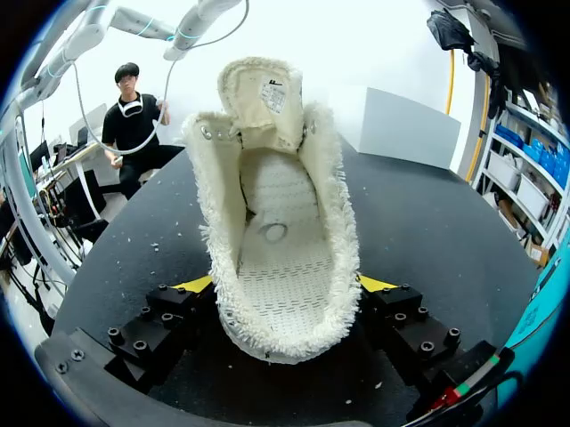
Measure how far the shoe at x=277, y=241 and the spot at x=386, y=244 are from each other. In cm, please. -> 9.8 cm
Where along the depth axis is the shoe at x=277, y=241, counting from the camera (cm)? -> 13.5 cm
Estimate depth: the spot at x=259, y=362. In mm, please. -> 76 mm
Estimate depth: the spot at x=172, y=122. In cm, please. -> 129.9 cm
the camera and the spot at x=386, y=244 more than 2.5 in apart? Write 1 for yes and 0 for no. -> 1
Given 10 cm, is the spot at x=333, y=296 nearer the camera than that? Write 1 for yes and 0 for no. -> 1
